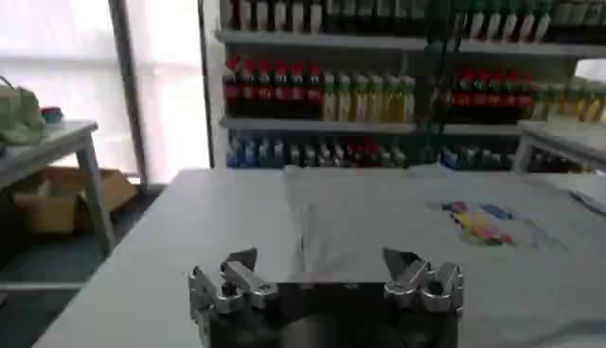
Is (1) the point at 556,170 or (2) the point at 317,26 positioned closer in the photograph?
(2) the point at 317,26

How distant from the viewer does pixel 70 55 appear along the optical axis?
1.827m

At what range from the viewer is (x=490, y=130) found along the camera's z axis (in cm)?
145.9

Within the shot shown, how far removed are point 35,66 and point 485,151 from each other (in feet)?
8.404

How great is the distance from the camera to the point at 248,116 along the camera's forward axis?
138.6 centimetres

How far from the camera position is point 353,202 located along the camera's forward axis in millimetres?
564

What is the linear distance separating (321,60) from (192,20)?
788mm

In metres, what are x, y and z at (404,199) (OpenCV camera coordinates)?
(0.188, 0.039, 0.583)

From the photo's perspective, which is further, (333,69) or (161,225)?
(333,69)

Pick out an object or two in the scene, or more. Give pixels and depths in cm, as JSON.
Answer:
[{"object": "shirt", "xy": [426, 236], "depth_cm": 46.8}]

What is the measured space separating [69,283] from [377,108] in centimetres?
158.0

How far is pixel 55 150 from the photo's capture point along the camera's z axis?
84.7 cm

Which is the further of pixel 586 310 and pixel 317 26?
pixel 317 26

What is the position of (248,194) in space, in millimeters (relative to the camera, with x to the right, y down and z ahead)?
(-103, 30, 582)

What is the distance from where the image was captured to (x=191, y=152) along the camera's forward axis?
2.054m

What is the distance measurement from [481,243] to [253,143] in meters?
1.229

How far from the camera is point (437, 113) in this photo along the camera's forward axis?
132.0 cm

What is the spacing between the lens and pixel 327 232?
473mm
